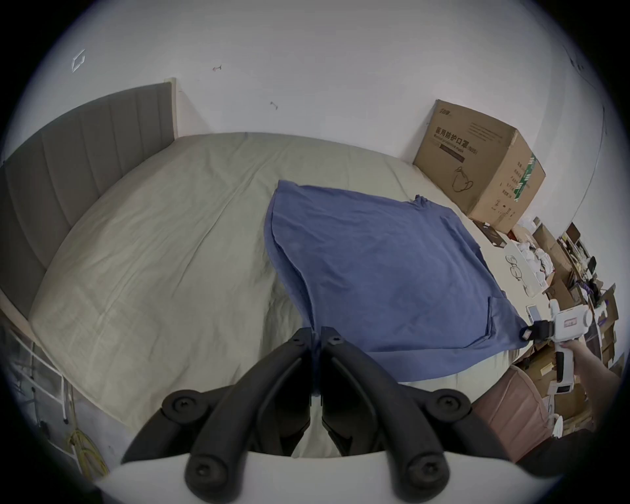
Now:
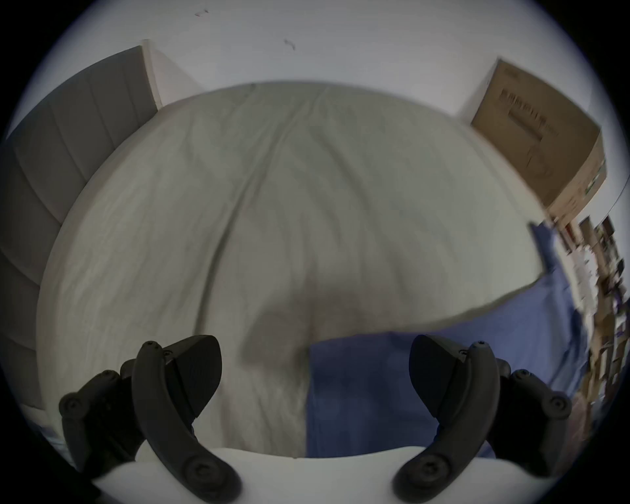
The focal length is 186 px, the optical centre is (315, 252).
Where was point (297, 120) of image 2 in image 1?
[269, 162]
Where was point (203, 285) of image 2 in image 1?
[222, 210]
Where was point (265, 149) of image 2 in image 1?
[251, 174]
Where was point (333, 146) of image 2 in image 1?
[283, 175]
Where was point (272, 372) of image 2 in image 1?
[241, 229]
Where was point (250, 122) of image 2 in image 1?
[244, 161]
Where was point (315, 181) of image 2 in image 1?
[269, 187]
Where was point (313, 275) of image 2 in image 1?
[261, 210]
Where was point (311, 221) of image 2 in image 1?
[264, 198]
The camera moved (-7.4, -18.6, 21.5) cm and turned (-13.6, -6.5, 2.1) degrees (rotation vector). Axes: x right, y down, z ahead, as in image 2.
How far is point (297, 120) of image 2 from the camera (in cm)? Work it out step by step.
In image 1: (269, 162)
Lens distortion: too large to triangulate
Depth by eye: about 27.2 cm
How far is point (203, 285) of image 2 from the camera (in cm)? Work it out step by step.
In image 1: (222, 210)
Lens distortion: too large to triangulate
Depth by eye: about 12.3 cm
